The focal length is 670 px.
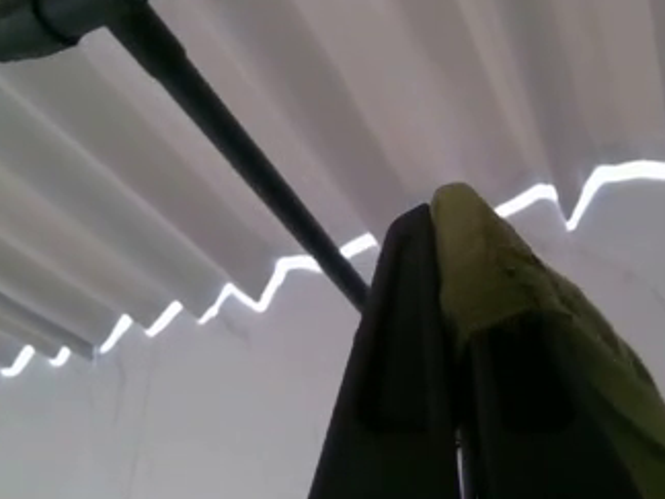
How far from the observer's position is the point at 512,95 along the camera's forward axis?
1.245 metres

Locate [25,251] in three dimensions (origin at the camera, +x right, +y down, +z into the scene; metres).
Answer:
(-0.705, 0.004, 1.599)

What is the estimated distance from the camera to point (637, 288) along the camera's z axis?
129.1 centimetres

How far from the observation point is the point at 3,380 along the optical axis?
1985mm

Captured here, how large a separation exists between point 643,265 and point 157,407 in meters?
1.172

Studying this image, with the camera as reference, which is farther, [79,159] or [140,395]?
[140,395]

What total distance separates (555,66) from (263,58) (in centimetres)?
53.5

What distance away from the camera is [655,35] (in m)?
1.132

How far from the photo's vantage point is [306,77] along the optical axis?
48.56 inches

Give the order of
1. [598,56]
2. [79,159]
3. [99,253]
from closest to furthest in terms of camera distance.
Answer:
[598,56], [79,159], [99,253]

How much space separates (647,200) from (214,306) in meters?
1.084

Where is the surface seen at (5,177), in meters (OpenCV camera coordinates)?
(-0.660, -0.147, 1.403)

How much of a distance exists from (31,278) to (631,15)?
1.445 meters

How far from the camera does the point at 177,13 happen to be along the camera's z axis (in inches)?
43.36

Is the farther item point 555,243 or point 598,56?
point 555,243

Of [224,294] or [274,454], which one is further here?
[224,294]

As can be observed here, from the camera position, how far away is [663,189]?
1374 mm

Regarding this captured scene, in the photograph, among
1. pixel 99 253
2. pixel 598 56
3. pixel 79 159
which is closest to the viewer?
pixel 598 56

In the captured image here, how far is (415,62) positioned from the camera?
1.205 metres

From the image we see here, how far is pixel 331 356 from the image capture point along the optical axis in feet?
4.982

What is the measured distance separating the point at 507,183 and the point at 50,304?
1.186 meters

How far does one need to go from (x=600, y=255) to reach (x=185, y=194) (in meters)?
0.900

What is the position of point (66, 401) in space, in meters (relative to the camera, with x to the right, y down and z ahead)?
(-0.698, 0.403, 1.830)
